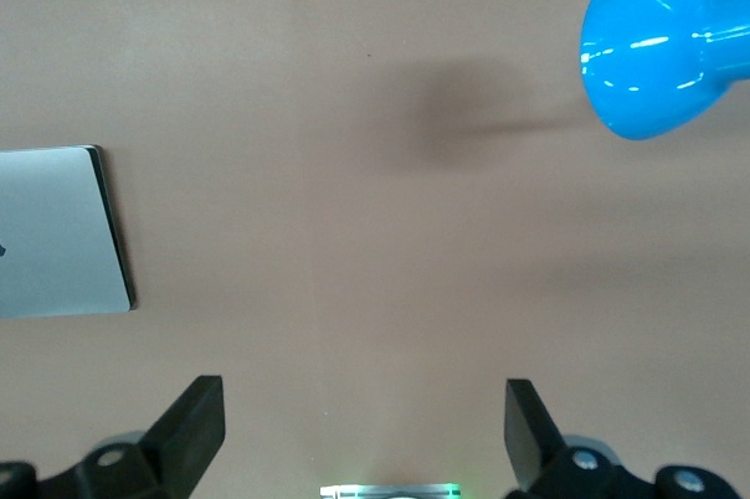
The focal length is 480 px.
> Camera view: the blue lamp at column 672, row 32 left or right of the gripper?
right
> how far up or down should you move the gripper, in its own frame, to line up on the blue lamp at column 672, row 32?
Up 0.153 meters
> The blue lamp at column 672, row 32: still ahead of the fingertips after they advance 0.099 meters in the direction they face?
Yes
